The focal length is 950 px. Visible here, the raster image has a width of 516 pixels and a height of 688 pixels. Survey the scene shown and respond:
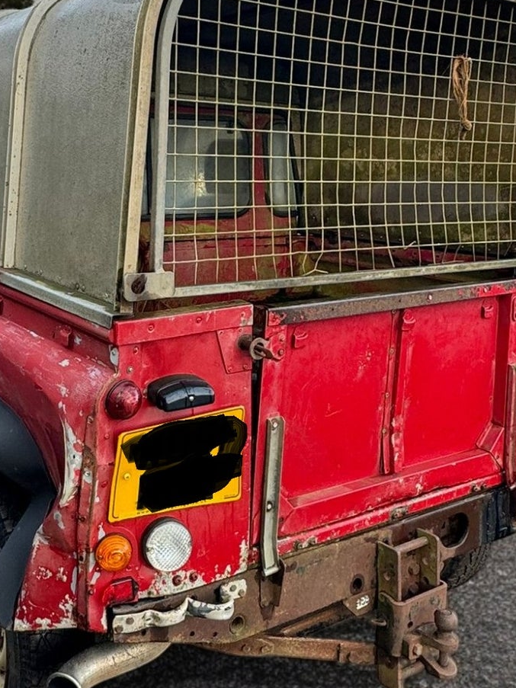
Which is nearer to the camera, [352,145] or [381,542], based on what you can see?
[381,542]

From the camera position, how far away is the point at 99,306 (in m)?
2.54

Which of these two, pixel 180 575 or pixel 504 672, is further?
pixel 504 672

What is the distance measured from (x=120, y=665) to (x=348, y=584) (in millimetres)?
768

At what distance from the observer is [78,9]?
2.83 metres

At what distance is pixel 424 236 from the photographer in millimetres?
3836

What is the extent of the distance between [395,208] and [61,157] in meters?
1.51

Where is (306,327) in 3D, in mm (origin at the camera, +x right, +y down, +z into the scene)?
(136, -53, 2783)

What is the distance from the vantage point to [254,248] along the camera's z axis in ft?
9.67

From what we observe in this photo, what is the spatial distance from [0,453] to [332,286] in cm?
136

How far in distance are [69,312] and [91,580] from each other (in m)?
0.71

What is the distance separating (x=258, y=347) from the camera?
264cm

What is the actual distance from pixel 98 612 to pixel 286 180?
6.06ft

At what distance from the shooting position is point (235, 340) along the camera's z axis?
260 centimetres

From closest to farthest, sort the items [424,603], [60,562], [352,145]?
[60,562]
[424,603]
[352,145]

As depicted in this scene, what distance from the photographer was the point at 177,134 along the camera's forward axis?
3230 mm

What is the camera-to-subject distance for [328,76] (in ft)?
12.7

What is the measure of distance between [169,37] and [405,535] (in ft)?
5.63

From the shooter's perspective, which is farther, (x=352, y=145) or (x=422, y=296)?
(x=352, y=145)

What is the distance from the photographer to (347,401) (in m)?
2.98

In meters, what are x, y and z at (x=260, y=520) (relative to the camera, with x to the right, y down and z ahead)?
(0.00, 0.49, 2.77)

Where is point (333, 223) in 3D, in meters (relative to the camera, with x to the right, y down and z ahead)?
(0.31, -0.50, 3.94)

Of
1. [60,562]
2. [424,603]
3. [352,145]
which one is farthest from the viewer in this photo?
[352,145]
